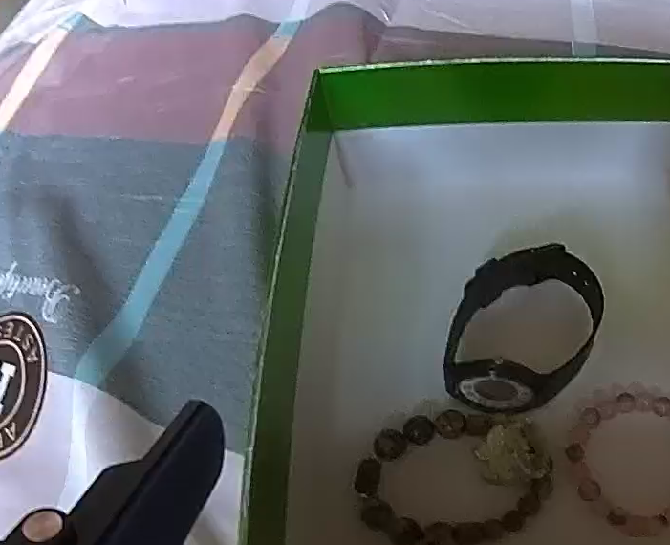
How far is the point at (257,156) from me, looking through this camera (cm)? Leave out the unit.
31

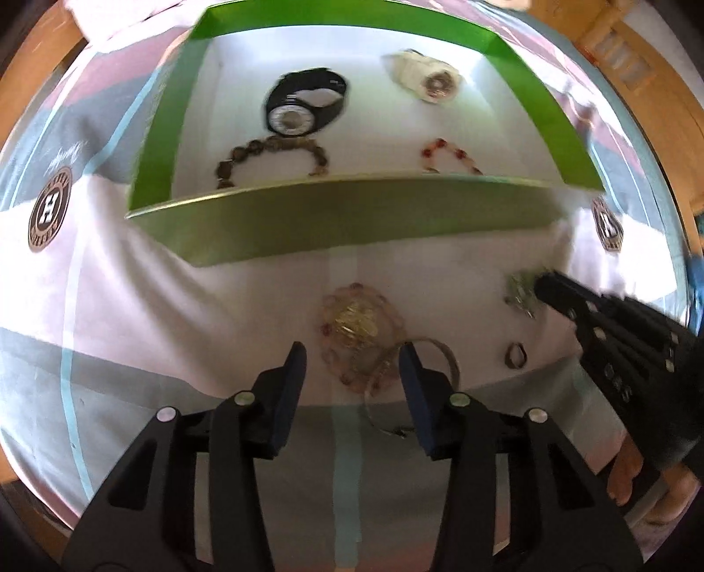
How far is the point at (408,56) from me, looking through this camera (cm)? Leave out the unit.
17

